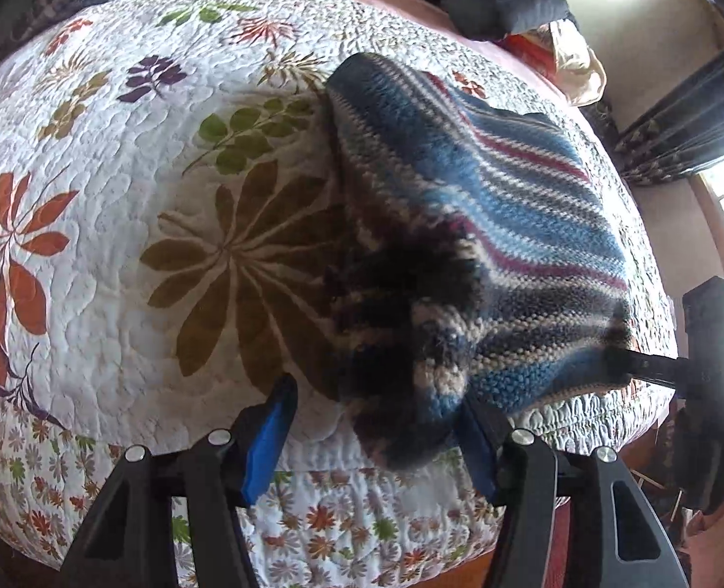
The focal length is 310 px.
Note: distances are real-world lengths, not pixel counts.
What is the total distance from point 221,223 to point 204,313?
0.052 m

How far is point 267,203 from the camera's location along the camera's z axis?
0.549 ft

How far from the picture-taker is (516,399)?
0.133 metres

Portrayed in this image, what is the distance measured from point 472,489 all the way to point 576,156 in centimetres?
28.5

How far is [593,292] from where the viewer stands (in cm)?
16.6

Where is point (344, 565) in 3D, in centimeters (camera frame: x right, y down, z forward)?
(-1.0, 13.2, 10.4)

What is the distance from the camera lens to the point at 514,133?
0.198 metres

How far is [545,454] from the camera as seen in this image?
63 mm

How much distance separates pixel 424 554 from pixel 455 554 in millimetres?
26

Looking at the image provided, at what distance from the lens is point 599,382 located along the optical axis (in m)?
0.175

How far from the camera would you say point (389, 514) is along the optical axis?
0.125 m

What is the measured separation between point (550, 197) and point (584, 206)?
0.043 metres

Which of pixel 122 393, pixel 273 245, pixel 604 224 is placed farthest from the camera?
pixel 604 224

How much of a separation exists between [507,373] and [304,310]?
10.7cm

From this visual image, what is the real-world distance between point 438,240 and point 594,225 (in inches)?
7.38

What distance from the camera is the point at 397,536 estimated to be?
0.393ft

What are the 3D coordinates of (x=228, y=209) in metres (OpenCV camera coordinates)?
(-0.076, -0.048, 0.157)

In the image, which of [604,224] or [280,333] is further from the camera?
[604,224]

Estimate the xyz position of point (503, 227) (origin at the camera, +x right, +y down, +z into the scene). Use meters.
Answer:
(0.077, -0.037, 0.151)

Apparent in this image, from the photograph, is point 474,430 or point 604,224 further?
point 604,224

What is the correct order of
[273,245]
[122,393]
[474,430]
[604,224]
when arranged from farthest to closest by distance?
[604,224] → [273,245] → [122,393] → [474,430]

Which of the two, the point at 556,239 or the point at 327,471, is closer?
the point at 327,471

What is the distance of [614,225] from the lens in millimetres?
423
